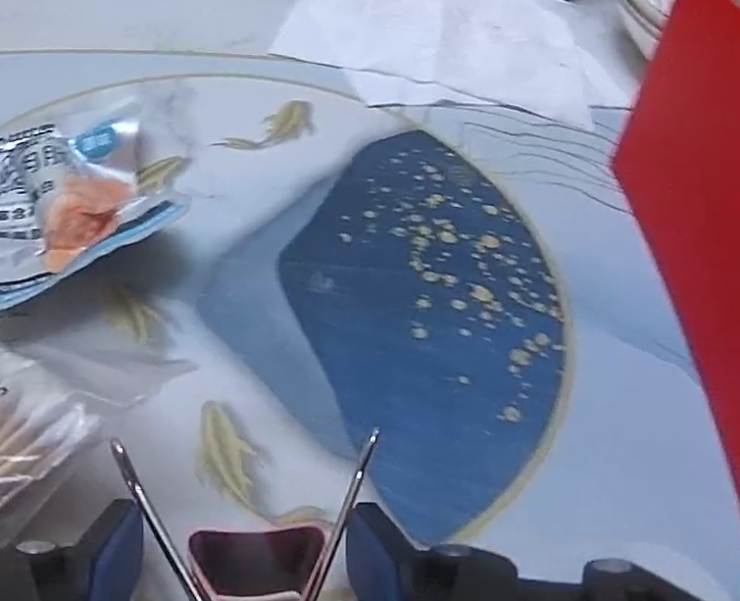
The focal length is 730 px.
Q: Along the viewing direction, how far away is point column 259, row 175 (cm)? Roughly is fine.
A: Approx. 28 cm.
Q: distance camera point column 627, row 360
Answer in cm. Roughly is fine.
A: Approx. 25 cm.
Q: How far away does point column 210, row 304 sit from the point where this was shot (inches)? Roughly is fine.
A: Approx. 9 in.
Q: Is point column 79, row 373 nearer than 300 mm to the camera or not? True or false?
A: True.
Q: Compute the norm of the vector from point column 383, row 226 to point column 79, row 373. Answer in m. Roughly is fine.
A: Approx. 0.13 m.
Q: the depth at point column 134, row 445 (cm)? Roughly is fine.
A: Approx. 19 cm.
